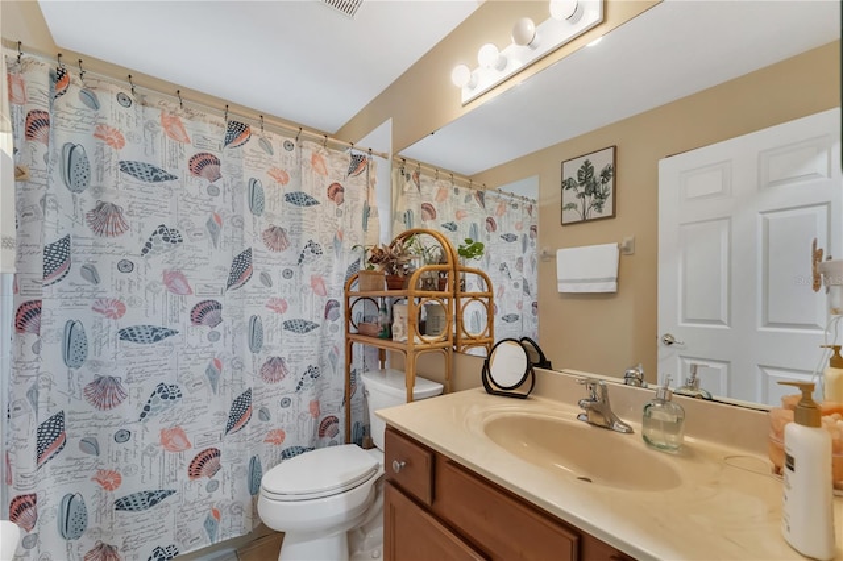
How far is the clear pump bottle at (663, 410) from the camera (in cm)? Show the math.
Opposite edges: (667, 377), (663, 451)
Actual size ≈ 17.3 cm
Size in pixels = √((667 − 663)² + (451 − 377)²) = 74 px
Focal length ≈ 340 px
Depth = focal length × actual size ÷ size in pixels = 340 × 17.3 ÷ 74 = 79.5 cm
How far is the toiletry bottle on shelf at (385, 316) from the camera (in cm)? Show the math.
Opposite edges: (385, 298), (385, 338)
Actual size ≈ 20.0 cm
Size in pixels = 338 − 298 = 40 px
Depth = focal length × actual size ÷ size in pixels = 340 × 20.0 ÷ 40 = 170.0 cm
